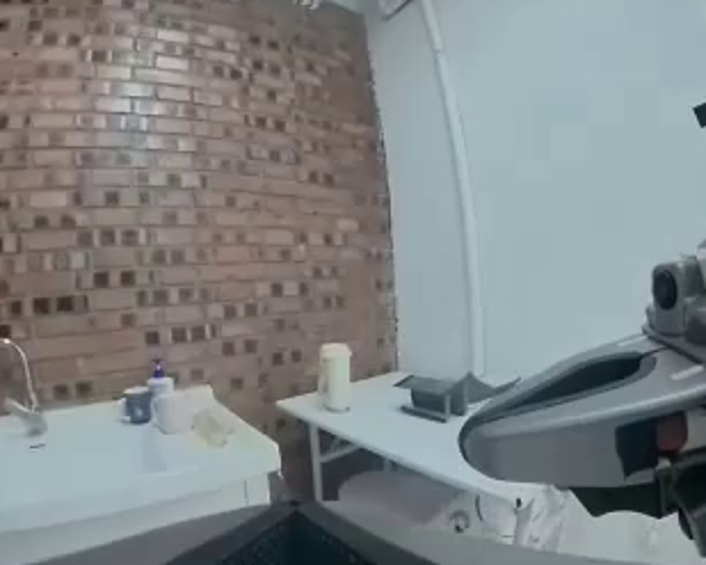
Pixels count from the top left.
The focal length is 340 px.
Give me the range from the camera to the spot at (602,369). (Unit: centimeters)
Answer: Roughly 14.8 cm
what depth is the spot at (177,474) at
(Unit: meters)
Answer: Roughly 0.457 m
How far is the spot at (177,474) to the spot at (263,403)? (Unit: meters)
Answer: Roughly 0.644 m
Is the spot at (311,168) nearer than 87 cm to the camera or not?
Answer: No
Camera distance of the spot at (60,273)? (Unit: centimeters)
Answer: Roughly 73.1 cm
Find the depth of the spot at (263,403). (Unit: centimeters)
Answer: Roughly 109.4 cm
